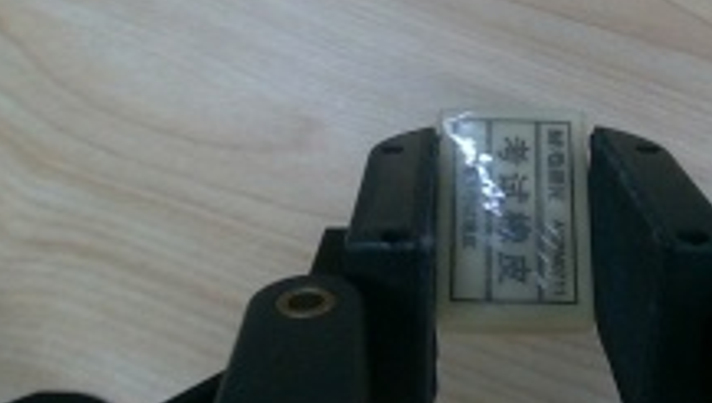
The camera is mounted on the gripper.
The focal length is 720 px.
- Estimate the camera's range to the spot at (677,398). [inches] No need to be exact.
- approximately 3 in
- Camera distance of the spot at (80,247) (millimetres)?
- approximately 160 mm
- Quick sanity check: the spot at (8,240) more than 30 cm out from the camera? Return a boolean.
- false
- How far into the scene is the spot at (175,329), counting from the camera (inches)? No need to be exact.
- approximately 6 in
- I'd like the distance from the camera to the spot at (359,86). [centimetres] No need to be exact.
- approximately 16 cm
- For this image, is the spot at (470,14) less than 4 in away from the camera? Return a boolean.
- false
